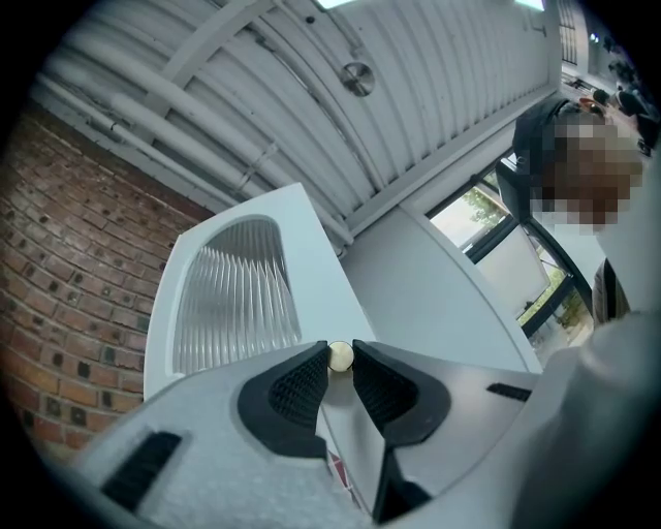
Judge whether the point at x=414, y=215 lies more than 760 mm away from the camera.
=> Yes
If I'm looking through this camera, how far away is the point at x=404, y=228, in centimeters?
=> Around 137.1 cm
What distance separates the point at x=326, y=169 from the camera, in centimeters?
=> Around 121.4 cm
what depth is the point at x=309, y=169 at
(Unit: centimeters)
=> Around 115.1 cm
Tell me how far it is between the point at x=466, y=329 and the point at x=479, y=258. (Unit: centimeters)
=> Around 70.5 cm
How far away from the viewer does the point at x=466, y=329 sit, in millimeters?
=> Around 847 mm
